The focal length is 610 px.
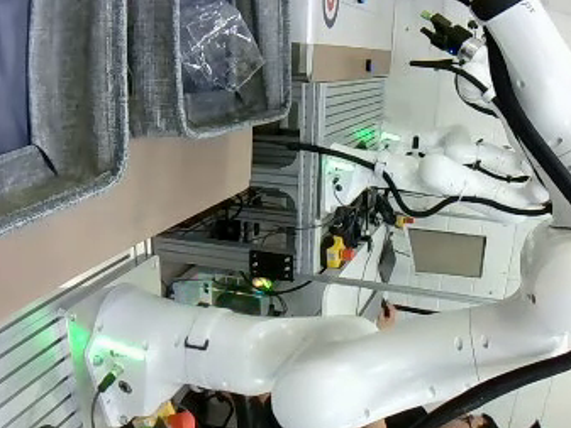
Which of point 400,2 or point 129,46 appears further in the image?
point 400,2

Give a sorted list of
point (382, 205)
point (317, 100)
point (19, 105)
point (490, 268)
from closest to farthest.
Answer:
point (19, 105), point (317, 100), point (382, 205), point (490, 268)

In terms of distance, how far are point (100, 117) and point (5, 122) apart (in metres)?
0.08

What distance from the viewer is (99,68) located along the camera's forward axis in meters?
0.49

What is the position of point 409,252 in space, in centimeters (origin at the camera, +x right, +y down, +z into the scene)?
(59.0, 18.1, 290.1)

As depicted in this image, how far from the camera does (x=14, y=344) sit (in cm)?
68.5

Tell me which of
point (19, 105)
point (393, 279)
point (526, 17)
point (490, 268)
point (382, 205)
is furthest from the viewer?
point (490, 268)

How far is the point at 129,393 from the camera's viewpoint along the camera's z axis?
2.760 feet

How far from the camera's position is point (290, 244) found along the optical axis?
2.02 m

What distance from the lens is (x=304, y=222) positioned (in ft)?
6.19

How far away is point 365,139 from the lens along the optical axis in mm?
2378

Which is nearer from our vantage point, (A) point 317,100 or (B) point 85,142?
(B) point 85,142

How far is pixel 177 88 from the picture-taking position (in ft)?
1.88

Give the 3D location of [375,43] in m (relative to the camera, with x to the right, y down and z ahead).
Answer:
(0.347, -0.682, 2.364)

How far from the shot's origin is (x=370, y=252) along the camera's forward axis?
2400mm

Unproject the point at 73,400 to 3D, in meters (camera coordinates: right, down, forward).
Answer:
(-0.303, 0.257, 0.809)

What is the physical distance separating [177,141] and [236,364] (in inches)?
11.52

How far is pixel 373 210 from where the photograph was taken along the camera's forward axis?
226.8 centimetres

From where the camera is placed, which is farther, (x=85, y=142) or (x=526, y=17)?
(x=526, y=17)

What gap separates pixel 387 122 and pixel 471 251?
0.72 m

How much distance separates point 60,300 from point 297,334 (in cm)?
31.7

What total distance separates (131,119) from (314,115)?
1.24m

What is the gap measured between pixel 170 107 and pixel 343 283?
4.637 feet
